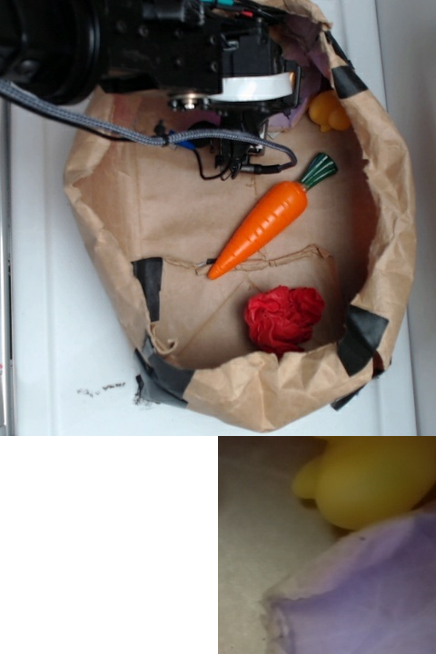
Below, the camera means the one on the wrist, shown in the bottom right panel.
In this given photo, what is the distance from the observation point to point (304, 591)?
0.210 feet

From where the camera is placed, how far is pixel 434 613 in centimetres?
6.4

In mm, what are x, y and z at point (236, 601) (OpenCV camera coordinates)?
(-16, 10, 65)

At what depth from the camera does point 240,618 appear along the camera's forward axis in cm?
6.4

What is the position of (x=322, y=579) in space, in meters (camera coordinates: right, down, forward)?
(-0.001, 0.006, 0.064)

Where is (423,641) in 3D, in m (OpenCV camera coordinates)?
(0.017, 0.017, 0.063)

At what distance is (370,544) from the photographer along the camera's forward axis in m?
0.07

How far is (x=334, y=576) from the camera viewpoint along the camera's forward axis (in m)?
0.07

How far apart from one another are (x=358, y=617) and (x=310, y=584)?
0.034 feet

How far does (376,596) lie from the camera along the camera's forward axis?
6.5 cm

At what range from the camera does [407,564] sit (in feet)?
0.22

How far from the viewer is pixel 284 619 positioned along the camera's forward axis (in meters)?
0.06

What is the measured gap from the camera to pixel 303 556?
2.72 inches
